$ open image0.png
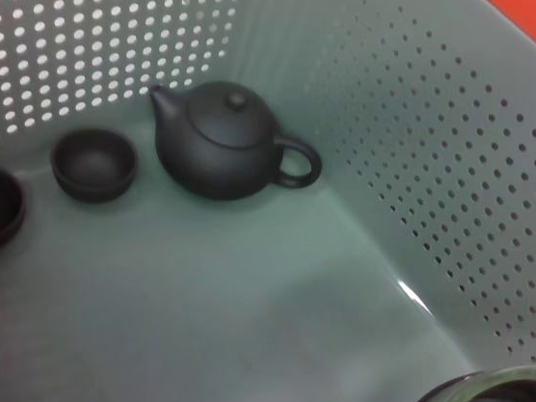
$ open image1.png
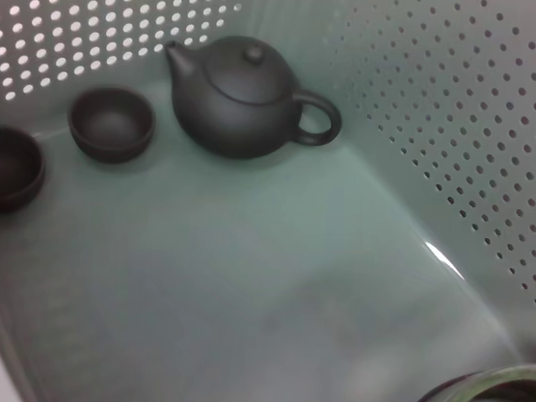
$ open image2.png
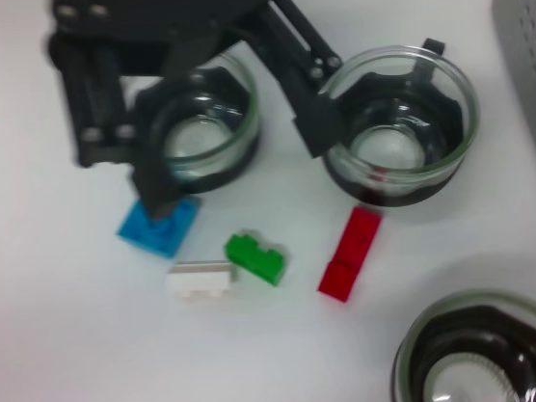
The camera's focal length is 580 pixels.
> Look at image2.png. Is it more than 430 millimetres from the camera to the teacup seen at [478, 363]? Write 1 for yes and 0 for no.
0
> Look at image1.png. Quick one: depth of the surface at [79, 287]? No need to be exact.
290 millimetres
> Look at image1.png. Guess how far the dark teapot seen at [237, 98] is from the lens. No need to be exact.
317 millimetres
